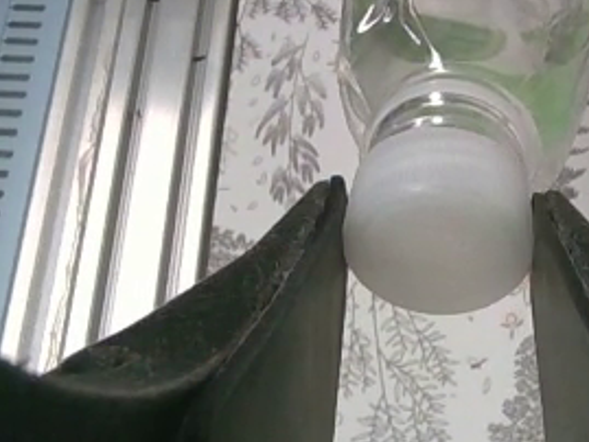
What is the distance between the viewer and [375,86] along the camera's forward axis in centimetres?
17.1

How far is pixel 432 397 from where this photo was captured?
0.432 m

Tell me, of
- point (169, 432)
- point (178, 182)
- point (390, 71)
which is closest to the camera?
point (169, 432)

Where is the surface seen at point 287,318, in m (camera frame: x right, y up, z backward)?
(0.000, -0.010, -0.094)

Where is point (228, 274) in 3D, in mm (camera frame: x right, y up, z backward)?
(-7, -6, -107)

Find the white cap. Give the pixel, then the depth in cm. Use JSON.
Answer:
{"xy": [436, 215], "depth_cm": 13.6}

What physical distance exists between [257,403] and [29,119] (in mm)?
434

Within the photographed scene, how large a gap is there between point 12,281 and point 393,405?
0.646 ft

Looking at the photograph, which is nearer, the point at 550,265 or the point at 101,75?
the point at 550,265

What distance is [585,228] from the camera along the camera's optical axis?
11.8cm

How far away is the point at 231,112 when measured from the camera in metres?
0.482

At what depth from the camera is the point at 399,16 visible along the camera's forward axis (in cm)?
17.0

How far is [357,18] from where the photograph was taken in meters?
0.177

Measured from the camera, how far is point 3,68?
496 mm

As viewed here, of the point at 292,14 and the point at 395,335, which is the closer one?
the point at 395,335

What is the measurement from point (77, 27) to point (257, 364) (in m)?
0.454

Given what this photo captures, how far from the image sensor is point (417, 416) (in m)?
0.429

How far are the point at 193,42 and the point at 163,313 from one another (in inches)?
16.43
